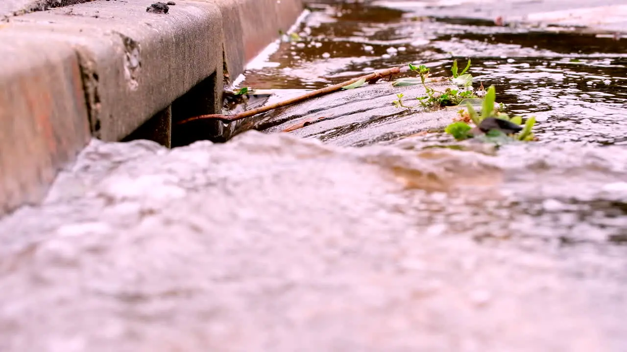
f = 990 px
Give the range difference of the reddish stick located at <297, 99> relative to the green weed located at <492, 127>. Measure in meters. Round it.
The reddish stick located at <297, 99> sits 0.6 m further back.
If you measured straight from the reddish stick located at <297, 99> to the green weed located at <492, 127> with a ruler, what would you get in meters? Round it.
Around 0.7 m.
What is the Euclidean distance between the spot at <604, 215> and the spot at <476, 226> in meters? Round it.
I'd say 0.2 m.
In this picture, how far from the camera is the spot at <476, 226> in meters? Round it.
It's roughly 1.5 m from the lens.
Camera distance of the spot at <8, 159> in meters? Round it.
Approximately 1.4 m.
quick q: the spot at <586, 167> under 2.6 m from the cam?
yep
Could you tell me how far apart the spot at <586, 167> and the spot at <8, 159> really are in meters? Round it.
Approximately 0.9 m.
